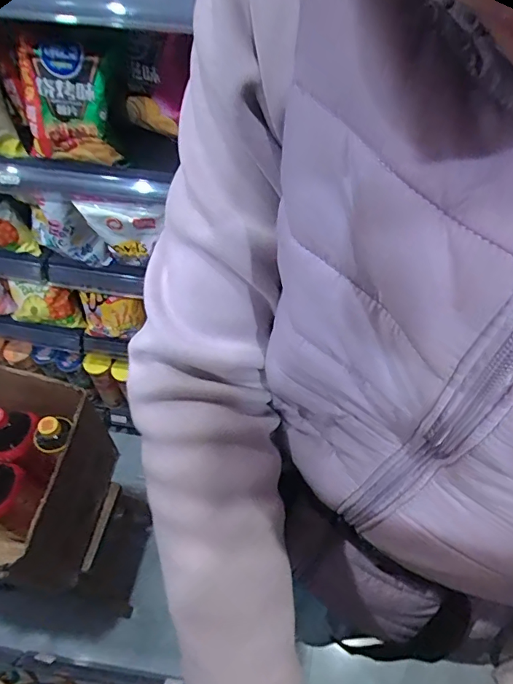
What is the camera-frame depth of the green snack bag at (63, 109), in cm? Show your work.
Opposite edges: (20, 38), (122, 159)
True size across the line of sight ~ 21.0 cm
Size in pixels = sqrt((122 - 20)**2 + (159 - 38)**2) = 158 px
Focal length ~ 460 px
Distance from the camera = focal length * true size / size in pixels = 460 * 21.0 / 158 = 61.1 cm
